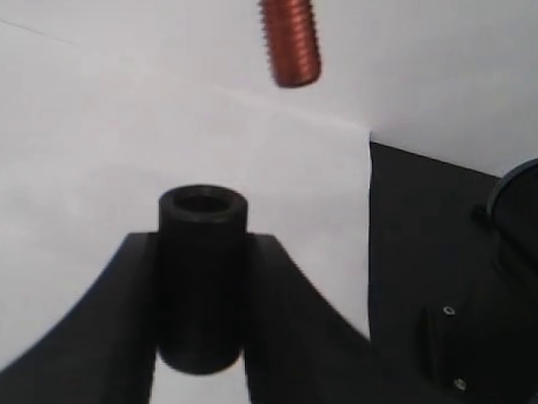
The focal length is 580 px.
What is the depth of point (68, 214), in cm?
48.2
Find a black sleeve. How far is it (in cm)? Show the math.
Position in the image: (203, 280)
Edge pixels: (185, 372), (208, 185)
Span in the image = √((208 − 185)² + (372 − 185)²) = 188 px
Real span ≈ 3.6 cm
Distance = focal length × real span / span in the image = 580 × 3.6 / 188 = 11.1 cm
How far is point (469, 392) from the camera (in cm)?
42.2
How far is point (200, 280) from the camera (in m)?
0.103
